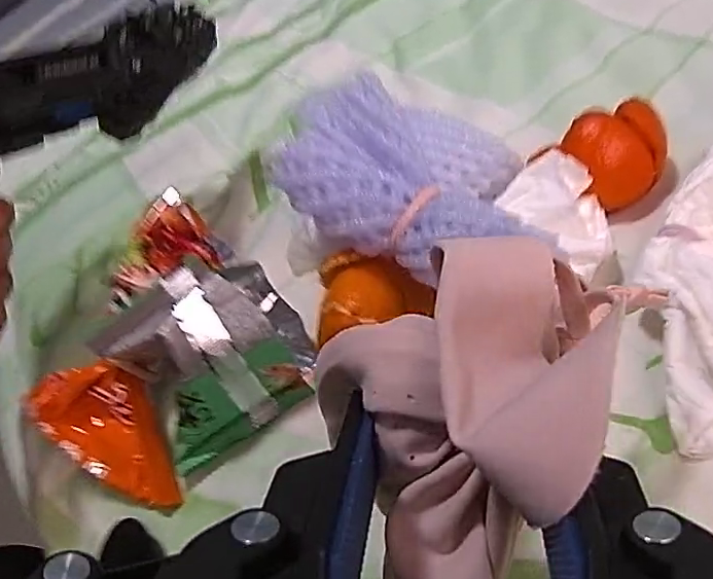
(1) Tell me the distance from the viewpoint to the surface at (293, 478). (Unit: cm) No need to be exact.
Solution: The depth is 10 cm.
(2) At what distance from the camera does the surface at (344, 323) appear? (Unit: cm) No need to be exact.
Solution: I'd say 23 cm.
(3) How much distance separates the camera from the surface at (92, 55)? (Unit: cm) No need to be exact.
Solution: Approximately 25 cm.
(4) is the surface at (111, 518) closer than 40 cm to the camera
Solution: yes
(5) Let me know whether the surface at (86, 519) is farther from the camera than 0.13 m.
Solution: yes
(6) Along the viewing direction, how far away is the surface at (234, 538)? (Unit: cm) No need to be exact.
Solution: I'd say 8 cm.
